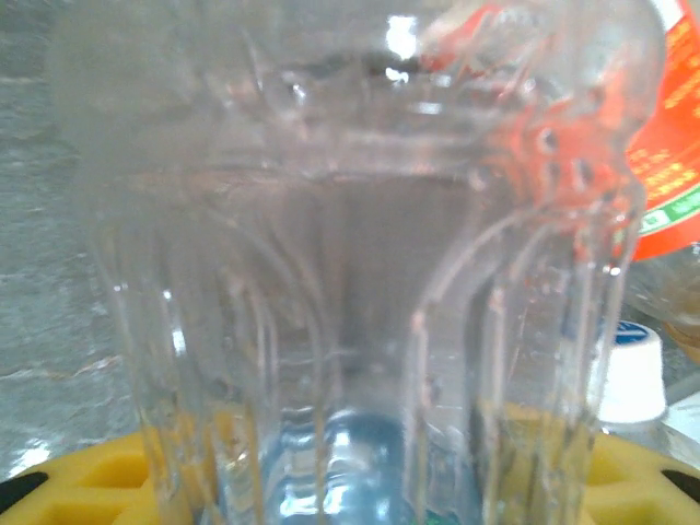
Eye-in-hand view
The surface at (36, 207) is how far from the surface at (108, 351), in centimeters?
Around 4.6 cm
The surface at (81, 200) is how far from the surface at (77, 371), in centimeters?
Around 5.1 cm
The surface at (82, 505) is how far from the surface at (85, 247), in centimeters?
Around 8.5 cm
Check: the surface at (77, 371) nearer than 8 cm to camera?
No
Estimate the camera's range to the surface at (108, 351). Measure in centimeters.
Around 12.9 cm
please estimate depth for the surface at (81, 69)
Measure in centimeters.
Around 11.5 cm
